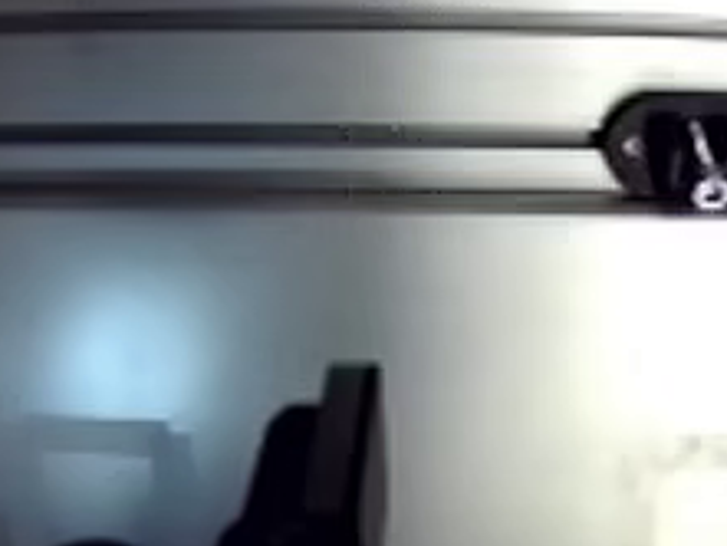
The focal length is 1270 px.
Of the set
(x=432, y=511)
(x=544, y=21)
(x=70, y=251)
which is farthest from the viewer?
(x=432, y=511)

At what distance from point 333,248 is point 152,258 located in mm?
80

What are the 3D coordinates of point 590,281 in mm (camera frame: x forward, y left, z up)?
(543, -98, -4)

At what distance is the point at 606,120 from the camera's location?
523 millimetres

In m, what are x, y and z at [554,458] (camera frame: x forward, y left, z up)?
(0.577, -0.088, -0.086)

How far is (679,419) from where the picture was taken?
567 millimetres

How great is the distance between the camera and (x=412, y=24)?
0.517 meters

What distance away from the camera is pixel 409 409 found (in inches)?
22.56

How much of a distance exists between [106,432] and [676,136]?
291 mm

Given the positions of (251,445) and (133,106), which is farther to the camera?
(251,445)

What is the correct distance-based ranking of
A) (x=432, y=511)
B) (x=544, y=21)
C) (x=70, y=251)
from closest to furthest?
(x=544, y=21)
(x=70, y=251)
(x=432, y=511)

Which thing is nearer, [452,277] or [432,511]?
[452,277]

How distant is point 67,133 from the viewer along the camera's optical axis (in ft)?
1.776

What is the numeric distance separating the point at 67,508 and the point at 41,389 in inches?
2.55

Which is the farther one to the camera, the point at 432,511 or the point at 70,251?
the point at 432,511

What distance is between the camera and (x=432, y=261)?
0.542 m

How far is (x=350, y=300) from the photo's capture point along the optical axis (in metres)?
0.550

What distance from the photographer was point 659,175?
20.30 inches

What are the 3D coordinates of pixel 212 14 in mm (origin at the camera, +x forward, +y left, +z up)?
(520, 64, 108)

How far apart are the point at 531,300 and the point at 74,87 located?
219 mm

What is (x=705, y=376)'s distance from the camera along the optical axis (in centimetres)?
55.8

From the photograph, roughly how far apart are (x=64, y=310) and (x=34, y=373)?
3.7cm

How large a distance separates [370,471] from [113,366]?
43.8 cm
